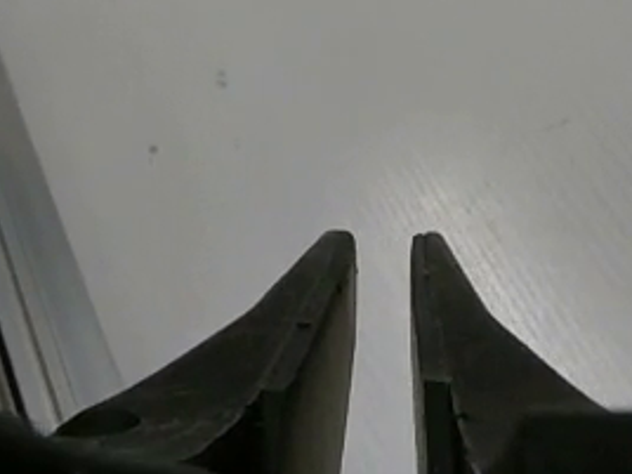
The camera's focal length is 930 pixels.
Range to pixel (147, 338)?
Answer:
34.9 cm
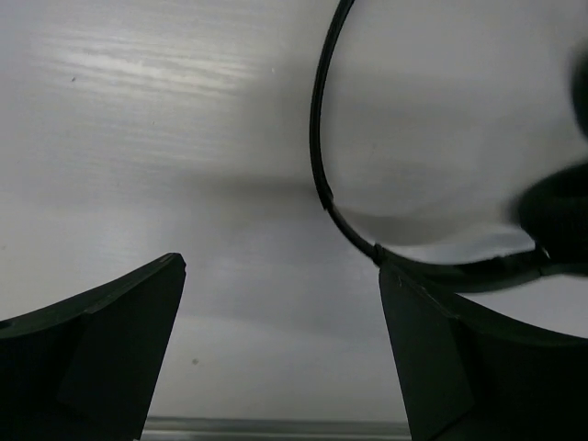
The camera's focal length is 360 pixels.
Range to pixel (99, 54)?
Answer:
16.0 cm
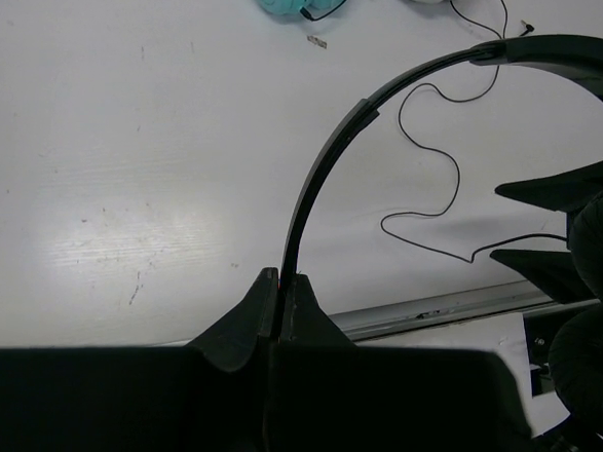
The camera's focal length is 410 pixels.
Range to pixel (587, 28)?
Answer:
69.5 cm
